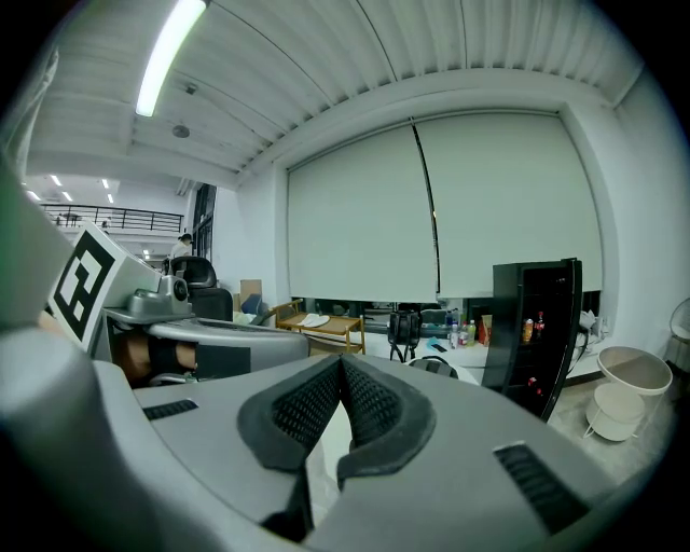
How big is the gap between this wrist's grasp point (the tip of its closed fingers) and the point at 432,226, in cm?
141.6

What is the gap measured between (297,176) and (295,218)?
0.610m

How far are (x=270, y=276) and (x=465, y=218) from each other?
213.9 centimetres

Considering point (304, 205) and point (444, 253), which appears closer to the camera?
point (444, 253)

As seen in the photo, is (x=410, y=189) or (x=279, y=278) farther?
(x=279, y=278)

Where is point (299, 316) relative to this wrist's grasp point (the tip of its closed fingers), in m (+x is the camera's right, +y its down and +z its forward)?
(-0.371, 0.333, 1.231)

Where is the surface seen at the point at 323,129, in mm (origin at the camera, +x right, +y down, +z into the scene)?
(-213, -1561, 1452)

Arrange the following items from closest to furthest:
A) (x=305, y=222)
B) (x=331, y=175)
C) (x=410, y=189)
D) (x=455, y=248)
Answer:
(x=455, y=248)
(x=410, y=189)
(x=331, y=175)
(x=305, y=222)

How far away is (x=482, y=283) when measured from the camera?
104.6cm

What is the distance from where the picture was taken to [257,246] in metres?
2.084

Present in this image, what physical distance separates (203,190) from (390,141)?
6.729 meters

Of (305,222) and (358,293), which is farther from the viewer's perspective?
(305,222)

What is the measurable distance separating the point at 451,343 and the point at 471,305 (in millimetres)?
564

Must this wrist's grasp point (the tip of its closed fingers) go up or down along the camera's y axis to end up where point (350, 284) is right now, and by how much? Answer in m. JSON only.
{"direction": "down", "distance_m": 0.074}

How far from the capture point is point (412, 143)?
4.112 feet

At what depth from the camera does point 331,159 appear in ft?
5.559

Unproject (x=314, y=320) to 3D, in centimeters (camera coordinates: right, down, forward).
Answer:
(-22.4, 38.0, 120.9)

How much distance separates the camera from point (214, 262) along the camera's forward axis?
2.965 meters

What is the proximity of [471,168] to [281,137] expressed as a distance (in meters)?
2.227

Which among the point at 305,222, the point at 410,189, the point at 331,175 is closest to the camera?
the point at 410,189

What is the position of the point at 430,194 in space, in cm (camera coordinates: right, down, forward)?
(75.3, -66.3, 122.9)

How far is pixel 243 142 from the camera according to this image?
5.495ft

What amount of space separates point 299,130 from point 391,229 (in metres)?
1.650

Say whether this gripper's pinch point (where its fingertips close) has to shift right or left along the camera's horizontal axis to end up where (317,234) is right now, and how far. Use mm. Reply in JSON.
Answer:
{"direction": "left", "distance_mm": 286}

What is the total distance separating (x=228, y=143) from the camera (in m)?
1.611

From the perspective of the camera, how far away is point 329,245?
5.660ft

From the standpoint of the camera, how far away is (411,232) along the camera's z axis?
1316 millimetres
